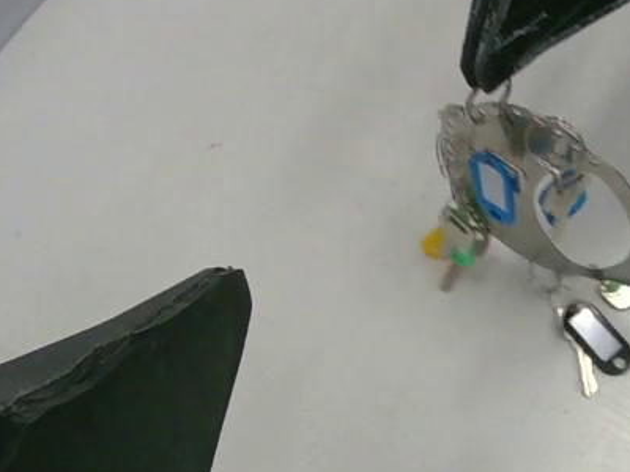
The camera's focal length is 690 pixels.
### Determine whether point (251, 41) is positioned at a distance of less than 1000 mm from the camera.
Yes.

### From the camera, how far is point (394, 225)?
45.8 cm.

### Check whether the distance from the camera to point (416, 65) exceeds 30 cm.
Yes.

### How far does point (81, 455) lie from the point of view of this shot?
9.2 cm.

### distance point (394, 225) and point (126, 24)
34.3 cm.

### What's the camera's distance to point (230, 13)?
60.0 cm.

